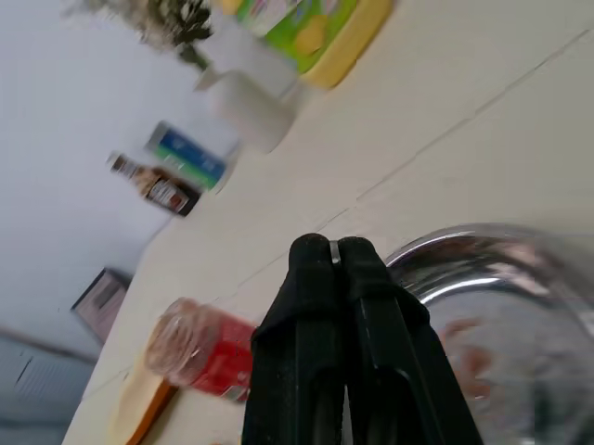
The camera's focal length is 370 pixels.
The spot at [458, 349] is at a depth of 16.4 cm.
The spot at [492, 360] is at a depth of 14.9 cm.
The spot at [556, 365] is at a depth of 12.7 cm.
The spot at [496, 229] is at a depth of 15.7 cm.
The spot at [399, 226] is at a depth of 24.5 cm.
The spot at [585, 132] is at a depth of 17.3 cm.
